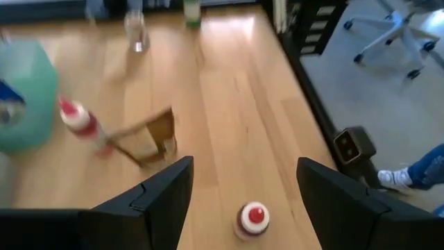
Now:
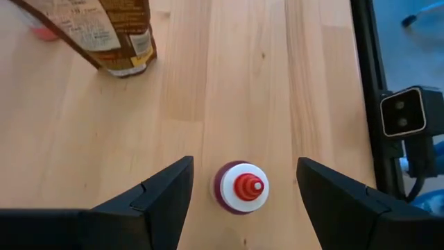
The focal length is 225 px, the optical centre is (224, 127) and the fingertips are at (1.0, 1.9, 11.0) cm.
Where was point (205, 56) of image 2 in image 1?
[208, 140]
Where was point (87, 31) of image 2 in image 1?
[140, 148]
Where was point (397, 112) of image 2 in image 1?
[345, 146]
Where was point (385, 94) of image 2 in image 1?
[335, 135]
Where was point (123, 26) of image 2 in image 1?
[160, 138]
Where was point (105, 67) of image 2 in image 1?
[145, 163]
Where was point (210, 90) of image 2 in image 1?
[217, 162]
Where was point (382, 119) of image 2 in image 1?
[339, 152]
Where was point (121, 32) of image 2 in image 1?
[158, 142]
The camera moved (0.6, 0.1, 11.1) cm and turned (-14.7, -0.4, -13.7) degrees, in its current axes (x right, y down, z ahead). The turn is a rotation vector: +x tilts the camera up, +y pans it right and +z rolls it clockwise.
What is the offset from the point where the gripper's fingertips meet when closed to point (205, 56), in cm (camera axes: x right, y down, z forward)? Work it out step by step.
In image 1: (208, 140)
Lens distortion: small
Corrected for the turn = (208, 140) rotated by (14.7, 0.4, 13.7) degrees = (214, 78)
Disparity in y = 78 - 56 = 22 px
Pixels from centre = 78 - 127 = -49 px
Depth = (focal length × move down - pixels from centre × move ahead) / disparity = (225 × 0.1 - (-49) × 11.1) / 22 = (22.5 - (-543.9)) / 22 = 566.4 / 22 = 25.7 cm
Right of the camera = (x - centre x) × depth / focal length = (205 - 224) × 25.7 / 225 = -2.2 cm
Down from the camera = (y - centre y) × depth / focal length = (56 - 127) × 25.7 / 225 = -8.1 cm
From the fingertips = (right, down, depth) - fingertips = (-2.2, -8.1, 25.7) - (1.0, 1.9, 11.0) = (-3.2, -10.0, 14.7) cm
Would the fingertips close on that exact spot? no
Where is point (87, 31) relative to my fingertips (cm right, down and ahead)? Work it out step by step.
In image 1: (140, 148)
Lens distortion: small
Corrected for the turn = (140, 148) rotated by (14.7, 0.4, 13.7) degrees = (144, 70)
Disparity in x = 144 - 87 = 57 px
Pixels from centre = 144 - 224 = -80 px
Depth = (focal length × move right - pixels from centre × move ahead) / disparity = (225 × 0.6 - (-80) × 11.1) / 57 = (135 - (-888)) / 57 = 1023 / 57 = 17.9 cm
Right of the camera = (x - centre x) × depth / focal length = (87 - 224) × 17.9 / 225 = -10.9 cm
Down from the camera = (y - centre y) × depth / focal length = (31 - 127) × 17.9 / 225 = -7.6 cm
From the fingertips = (right, down, depth) - fingertips = (-10.9, -7.6, 17.9) - (1.0, 1.9, 11.0) = (-11.9, -9.5, 6.9) cm
Would the fingertips close on that exact spot? no
